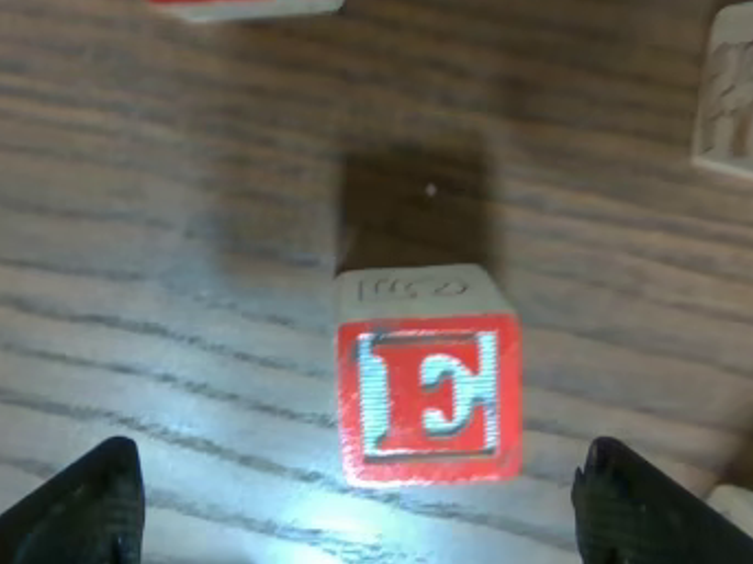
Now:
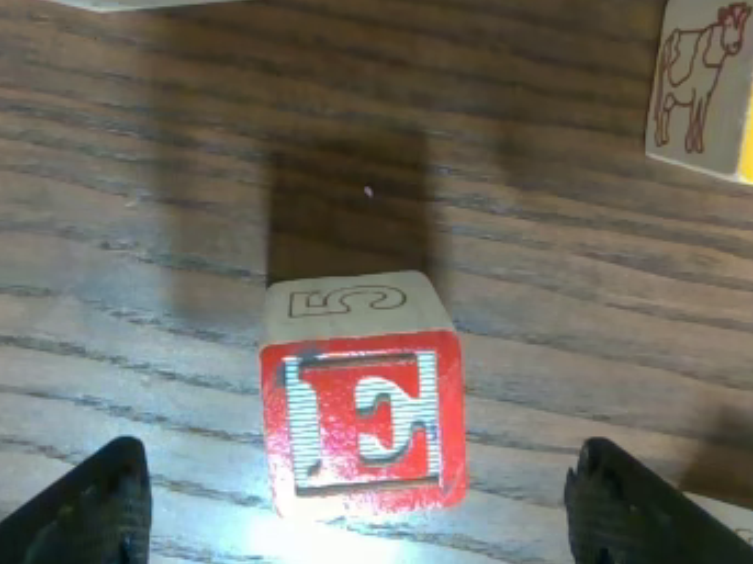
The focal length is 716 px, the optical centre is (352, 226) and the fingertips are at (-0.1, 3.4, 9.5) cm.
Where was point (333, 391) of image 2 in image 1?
[401, 366]
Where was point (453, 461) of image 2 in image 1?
[509, 436]
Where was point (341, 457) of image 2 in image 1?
[406, 429]
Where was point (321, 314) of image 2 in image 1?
[389, 299]
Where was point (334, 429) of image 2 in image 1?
[401, 402]
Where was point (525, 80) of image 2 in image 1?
[580, 90]
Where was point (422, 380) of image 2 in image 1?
[484, 359]
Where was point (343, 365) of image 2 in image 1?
[412, 342]
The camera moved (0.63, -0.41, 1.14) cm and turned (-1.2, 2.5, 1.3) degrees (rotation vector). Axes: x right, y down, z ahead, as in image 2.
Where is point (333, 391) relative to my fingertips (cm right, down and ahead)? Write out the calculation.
In image 1: (401, 366)
Lens distortion: small
Without the rotation = (401, 366) rotated by (1.2, -2.5, -1.3) degrees = (373, 349)
Shift in y = 349 - 391 = -42 px
Pixels from centre = 349 - 226 = 123 px
Depth = (focal length * move down - pixels from centre * move ahead) / shift = (716 * (-0.41) - 123 * 1.14) / (-42) = (-293.56 - 140.22) / (-42) = -433.78 / (-42) = 10.3 cm
Right of the camera = (x - centre x) * depth / focal length = (333 - 352) * 10.3 / 716 = -0.3 cm
Down from the camera = (y - centre y) * depth / focal length = (391 - 226) * 10.3 / 716 = 2.4 cm
From the fingertips = (right, down, depth) - fingertips = (-0.3, 2.4, 10.3) - (-0.1, 3.4, 9.5) = (-0.2, -1.0, 0.8) cm
Would the fingertips close on that exact spot? maybe
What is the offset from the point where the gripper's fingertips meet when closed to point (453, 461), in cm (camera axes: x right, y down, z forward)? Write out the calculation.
In image 1: (509, 436)
Lens distortion: small
Without the rotation = (509, 436) rotated by (1.2, -2.5, -1.3) degrees = (480, 415)
Shift in y = 415 - 461 = -46 px
Pixels from centre = 415 - 226 = 189 px
Depth = (focal length * move down - pixels from centre * move ahead) / shift = (716 * (-0.41) - 189 * 1.14) / (-46) = (-293.56 - 215.46) / (-46) = -509.02 / (-46) = 11.1 cm
Right of the camera = (x - centre x) * depth / focal length = (453 - 352) * 11.1 / 716 = 1.6 cm
Down from the camera = (y - centre y) * depth / focal length = (461 - 226) * 11.1 / 716 = 3.6 cm
From the fingertips = (right, down, depth) - fingertips = (1.6, 3.6, 11.1) - (-0.1, 3.4, 9.5) = (1.7, 0.2, 1.6) cm
Would the fingertips close on that exact spot? maybe
